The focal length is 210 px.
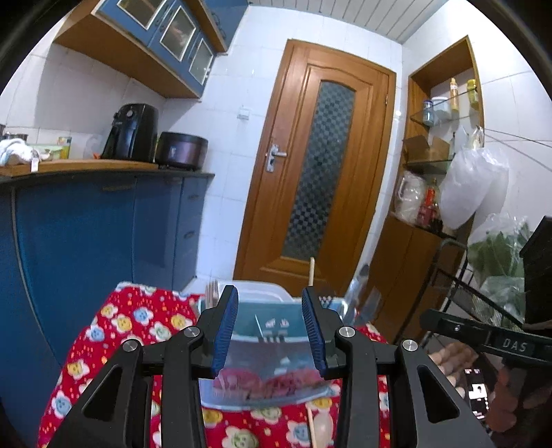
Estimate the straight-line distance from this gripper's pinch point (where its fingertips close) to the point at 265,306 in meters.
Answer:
0.120

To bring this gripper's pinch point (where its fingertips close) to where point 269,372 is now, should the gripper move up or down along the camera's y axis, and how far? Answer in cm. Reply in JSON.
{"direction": "down", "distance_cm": 10.7}

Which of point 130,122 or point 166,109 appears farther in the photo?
point 166,109

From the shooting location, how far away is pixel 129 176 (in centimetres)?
56.3

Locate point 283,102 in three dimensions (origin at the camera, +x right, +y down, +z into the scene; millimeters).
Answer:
(79, -889, 1214)

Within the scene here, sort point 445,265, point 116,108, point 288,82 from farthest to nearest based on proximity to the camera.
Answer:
point 288,82
point 116,108
point 445,265

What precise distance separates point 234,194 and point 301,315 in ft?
4.110

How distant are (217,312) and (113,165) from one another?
1.969 feet

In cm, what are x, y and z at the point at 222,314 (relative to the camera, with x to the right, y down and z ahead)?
(-2.5, 3.9, 9.9)

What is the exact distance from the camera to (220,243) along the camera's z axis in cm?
150.4

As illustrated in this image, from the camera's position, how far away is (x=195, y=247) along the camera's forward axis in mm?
1446

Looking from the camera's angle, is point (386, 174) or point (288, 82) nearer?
point (288, 82)

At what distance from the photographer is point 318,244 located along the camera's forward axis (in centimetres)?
146.3

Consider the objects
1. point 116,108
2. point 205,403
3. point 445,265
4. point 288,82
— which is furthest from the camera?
point 288,82

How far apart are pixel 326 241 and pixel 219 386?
134.2cm

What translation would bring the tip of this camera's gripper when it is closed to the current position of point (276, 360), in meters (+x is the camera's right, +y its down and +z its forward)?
(0.005, 0.088, 0.054)

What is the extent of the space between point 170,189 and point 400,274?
1.220 meters

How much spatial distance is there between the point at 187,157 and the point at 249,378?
3.800ft

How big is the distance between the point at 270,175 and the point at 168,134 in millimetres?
696

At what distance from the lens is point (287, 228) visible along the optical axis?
4.698 ft

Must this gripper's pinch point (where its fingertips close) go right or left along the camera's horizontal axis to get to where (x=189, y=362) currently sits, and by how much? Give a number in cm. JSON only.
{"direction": "left", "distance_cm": 3.0}

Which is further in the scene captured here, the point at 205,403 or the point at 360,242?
the point at 360,242

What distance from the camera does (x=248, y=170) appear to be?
1.368 m

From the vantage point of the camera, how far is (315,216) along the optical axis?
141.5 centimetres

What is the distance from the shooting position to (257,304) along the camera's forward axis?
0.778ft

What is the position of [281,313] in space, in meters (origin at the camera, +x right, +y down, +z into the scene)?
(0.013, 0.095, 0.249)

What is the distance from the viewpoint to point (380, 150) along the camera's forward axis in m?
1.269
